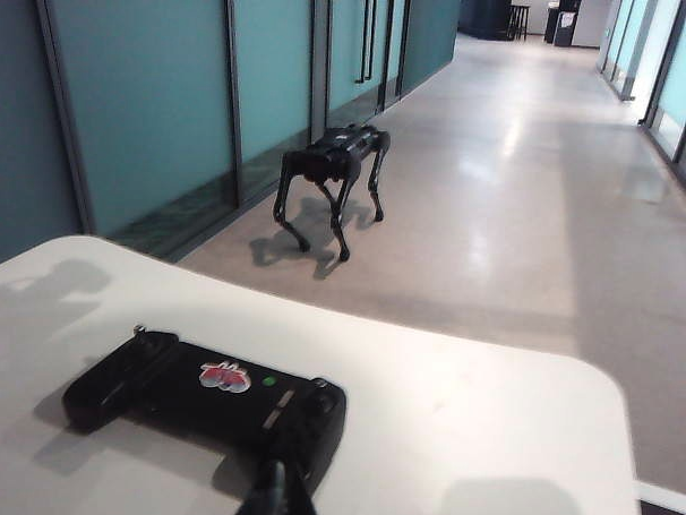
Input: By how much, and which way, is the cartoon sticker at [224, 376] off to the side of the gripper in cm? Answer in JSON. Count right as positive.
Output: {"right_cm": -8.9}
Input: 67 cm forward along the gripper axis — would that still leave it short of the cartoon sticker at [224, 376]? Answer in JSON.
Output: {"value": false}
